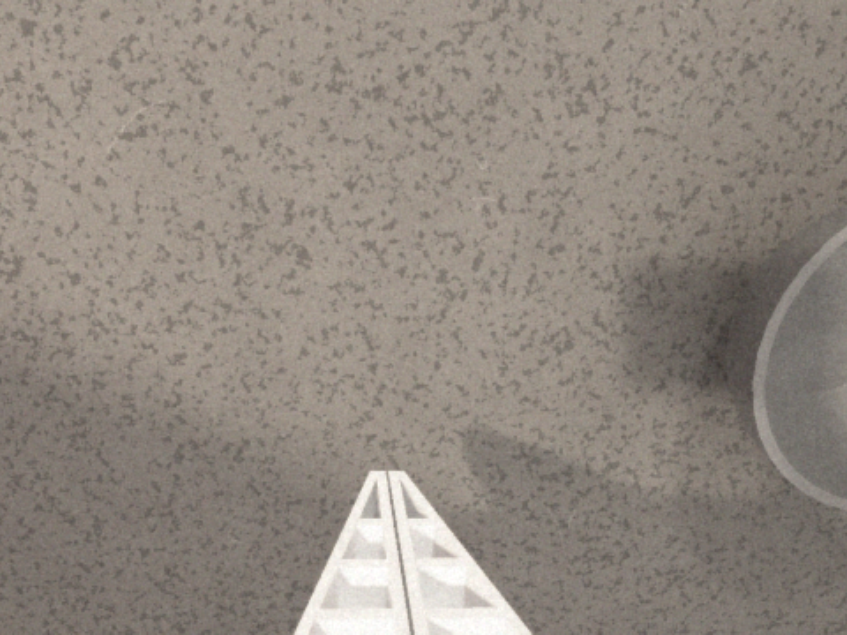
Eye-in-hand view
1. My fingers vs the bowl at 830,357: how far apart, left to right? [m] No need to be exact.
right 0.14 meters
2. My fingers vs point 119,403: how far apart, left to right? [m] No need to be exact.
left 0.08 meters
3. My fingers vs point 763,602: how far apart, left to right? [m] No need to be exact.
right 0.14 meters
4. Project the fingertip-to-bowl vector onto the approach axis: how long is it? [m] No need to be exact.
0.06 meters
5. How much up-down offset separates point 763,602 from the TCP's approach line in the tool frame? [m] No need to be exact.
down 0.09 meters
